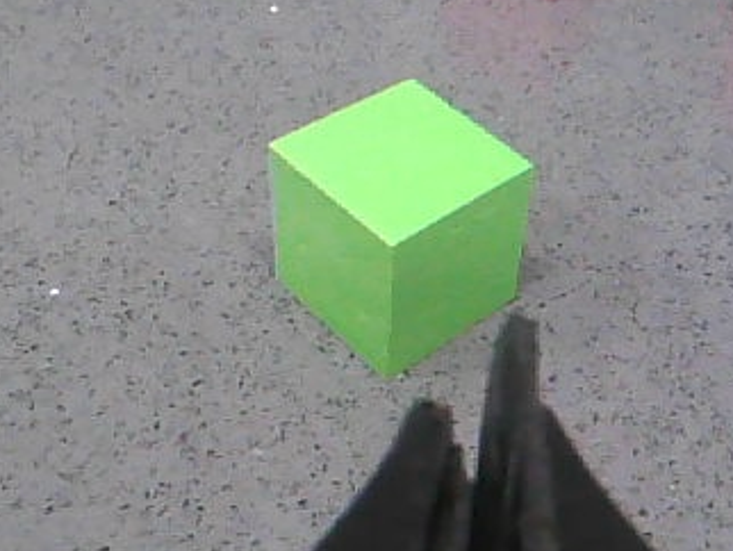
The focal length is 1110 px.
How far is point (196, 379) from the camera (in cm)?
35.5
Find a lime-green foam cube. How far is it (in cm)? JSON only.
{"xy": [404, 201], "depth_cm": 33.3}
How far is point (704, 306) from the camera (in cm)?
39.9
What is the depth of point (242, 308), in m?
0.378
